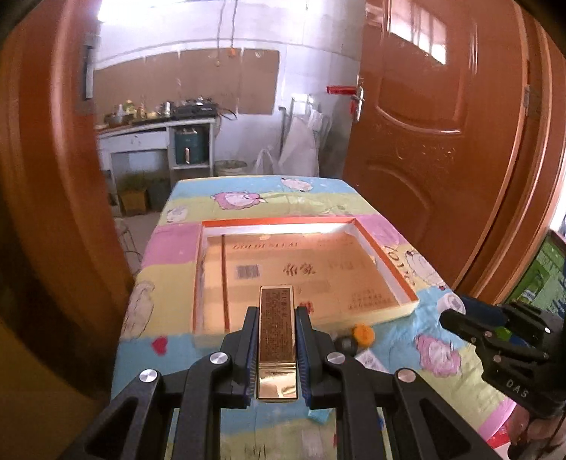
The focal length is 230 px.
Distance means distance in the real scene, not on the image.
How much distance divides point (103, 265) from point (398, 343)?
38.2 centimetres

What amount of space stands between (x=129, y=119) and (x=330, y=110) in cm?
172.9

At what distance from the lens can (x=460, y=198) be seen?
53.9 cm

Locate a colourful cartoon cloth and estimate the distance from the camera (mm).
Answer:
(159, 283), 292 mm

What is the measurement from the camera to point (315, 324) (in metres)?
0.24

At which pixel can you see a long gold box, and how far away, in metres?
(276, 336), 0.100 metres

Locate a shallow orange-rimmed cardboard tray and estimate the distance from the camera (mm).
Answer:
(390, 265), 347 mm

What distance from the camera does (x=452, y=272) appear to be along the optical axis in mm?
576

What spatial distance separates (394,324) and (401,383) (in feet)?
0.83

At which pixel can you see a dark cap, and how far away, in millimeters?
[344,344], 236 millimeters

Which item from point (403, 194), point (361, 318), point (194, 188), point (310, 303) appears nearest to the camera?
point (361, 318)

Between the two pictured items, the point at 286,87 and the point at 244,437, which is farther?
the point at 286,87

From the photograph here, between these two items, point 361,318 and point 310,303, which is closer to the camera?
point 361,318

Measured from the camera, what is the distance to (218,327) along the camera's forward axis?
0.25 metres

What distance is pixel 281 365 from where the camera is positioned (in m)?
0.09

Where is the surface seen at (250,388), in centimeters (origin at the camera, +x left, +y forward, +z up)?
(1.1, 6.6, -5.5)

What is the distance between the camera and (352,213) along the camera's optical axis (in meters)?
0.55

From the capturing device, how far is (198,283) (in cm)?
28.7

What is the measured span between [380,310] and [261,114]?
2.09 meters

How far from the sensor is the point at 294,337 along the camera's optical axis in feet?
0.33

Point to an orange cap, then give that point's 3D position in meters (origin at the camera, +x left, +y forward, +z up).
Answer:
(363,333), at (-0.100, 0.251, -0.125)

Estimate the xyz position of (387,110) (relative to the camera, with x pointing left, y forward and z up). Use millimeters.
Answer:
(-434, 810, 513)
